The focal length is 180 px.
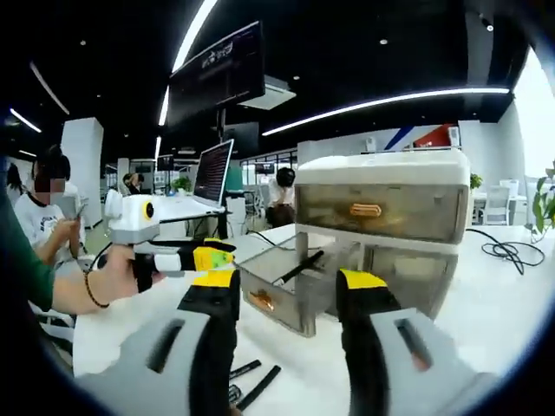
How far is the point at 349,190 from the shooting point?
0.200 m

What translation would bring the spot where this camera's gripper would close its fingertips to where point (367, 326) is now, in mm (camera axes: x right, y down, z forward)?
(20, -4, -77)

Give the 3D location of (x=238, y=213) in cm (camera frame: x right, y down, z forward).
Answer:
(-59.8, 26.4, 225.2)

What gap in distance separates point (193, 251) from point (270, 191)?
222.9 centimetres

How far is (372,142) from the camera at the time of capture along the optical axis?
488.3 centimetres

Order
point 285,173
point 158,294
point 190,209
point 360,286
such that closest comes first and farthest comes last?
point 360,286 < point 158,294 < point 190,209 < point 285,173

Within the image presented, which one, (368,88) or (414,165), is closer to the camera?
(414,165)

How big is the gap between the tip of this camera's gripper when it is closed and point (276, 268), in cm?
10.6

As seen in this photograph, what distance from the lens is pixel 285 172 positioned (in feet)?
7.205

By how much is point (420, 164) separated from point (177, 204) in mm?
790

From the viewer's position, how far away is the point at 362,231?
191 millimetres

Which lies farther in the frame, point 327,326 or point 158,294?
point 158,294

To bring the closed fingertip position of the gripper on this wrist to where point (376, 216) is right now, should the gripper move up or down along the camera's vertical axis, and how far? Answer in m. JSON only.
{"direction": "up", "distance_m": 0.030}

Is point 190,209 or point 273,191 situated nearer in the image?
point 190,209

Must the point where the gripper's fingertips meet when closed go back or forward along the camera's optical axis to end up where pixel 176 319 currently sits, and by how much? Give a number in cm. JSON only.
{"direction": "back", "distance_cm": 7.5}

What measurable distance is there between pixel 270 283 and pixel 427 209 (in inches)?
6.44

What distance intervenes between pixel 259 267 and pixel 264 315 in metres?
0.114

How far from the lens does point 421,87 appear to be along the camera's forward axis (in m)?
2.472

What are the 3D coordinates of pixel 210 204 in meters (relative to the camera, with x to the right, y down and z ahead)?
(-0.281, 0.043, 0.644)

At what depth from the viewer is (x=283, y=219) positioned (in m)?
2.124

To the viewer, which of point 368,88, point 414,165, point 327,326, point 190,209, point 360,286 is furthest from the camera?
point 368,88

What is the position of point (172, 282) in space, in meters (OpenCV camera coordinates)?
(-0.248, 0.198, 0.309)

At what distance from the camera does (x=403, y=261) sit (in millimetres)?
153

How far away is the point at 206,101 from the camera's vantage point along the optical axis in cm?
63.4

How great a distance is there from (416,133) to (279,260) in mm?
5364

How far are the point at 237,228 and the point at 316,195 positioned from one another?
2169 mm

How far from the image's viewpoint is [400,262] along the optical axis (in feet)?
0.512
